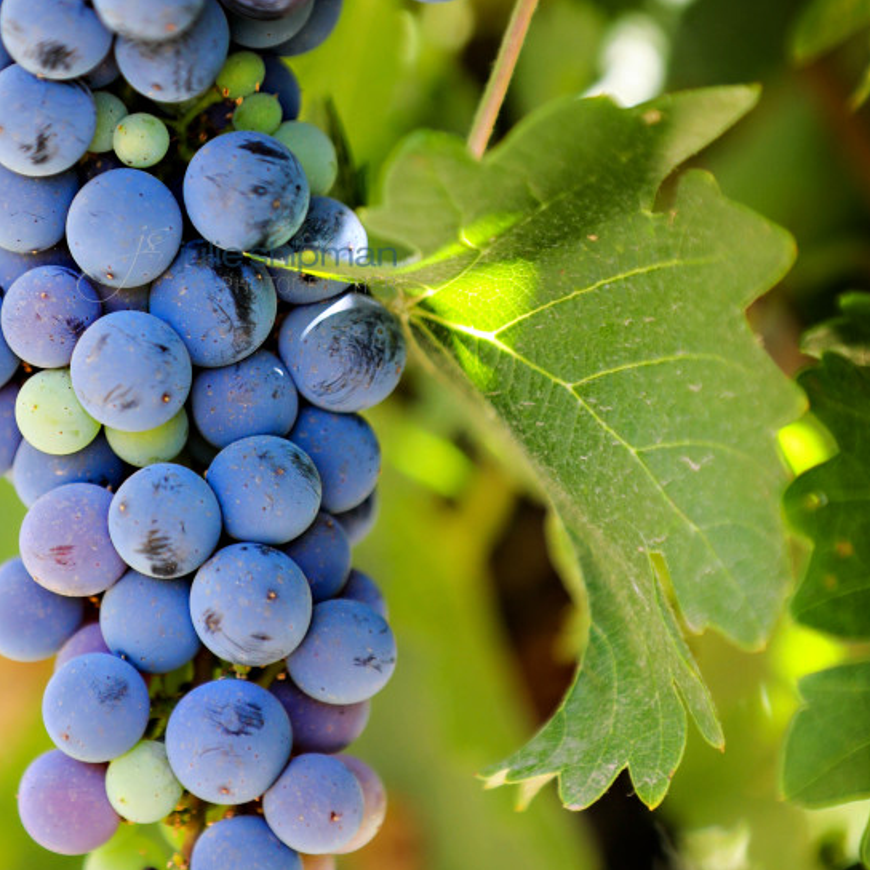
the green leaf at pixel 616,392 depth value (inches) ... 7.8
